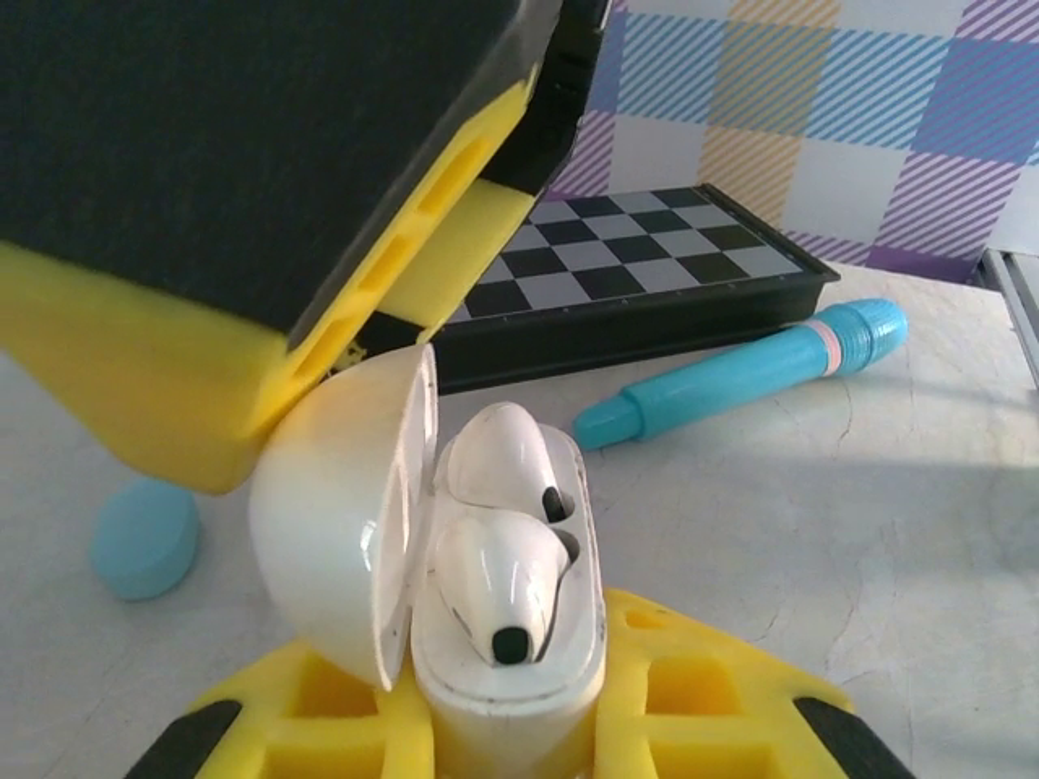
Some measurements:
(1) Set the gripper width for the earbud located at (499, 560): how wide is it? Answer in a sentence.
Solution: In reality, the earbud located at (499, 560) is 1.2 cm wide.
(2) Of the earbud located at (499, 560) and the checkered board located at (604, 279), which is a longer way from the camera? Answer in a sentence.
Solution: Of the earbud located at (499, 560) and the checkered board located at (604, 279), the more remote from the camera is the checkered board.
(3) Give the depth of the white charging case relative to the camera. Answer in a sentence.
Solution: The white charging case sits 5.7 cm from the camera.
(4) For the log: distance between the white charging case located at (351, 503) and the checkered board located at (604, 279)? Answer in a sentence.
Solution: The white charging case located at (351, 503) and the checkered board located at (604, 279) sit about 39.2 cm from each other.
